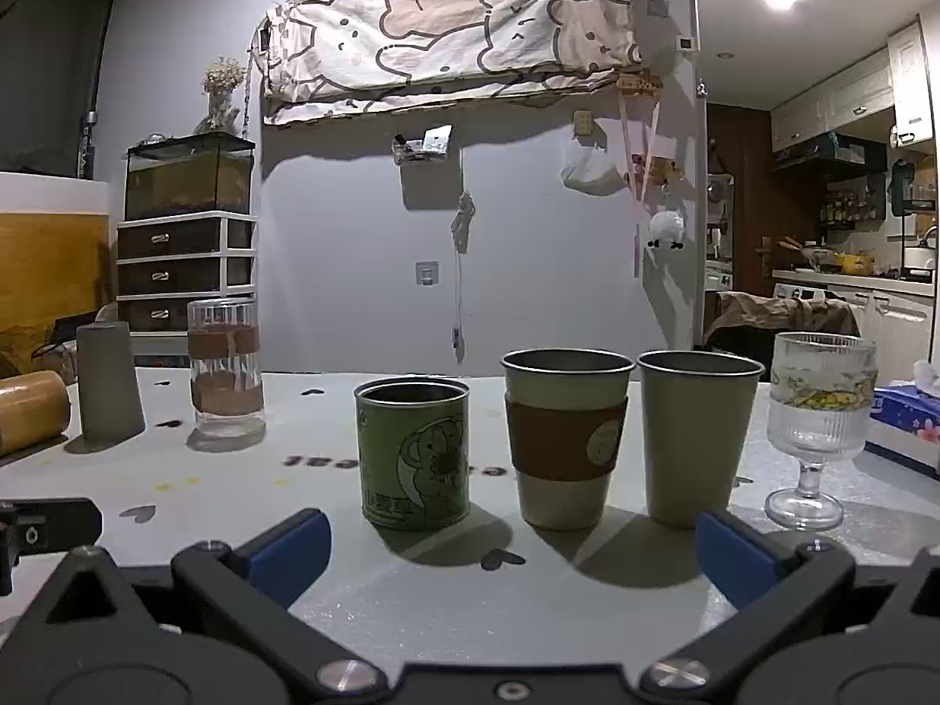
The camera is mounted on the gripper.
I'm curious how wide the green tin is. Tell me briefly. Around 69 mm, I'd say.
Find the real distance, not the image one, between the plain cup seen at (697, 434) and the sleeved cup seen at (567, 439). Tell me briefly. 78 mm
Seen from the camera, which is farther off, the tissue box or the plain cup seen at (697, 434)? Tell me briefly. I'd go with the tissue box.
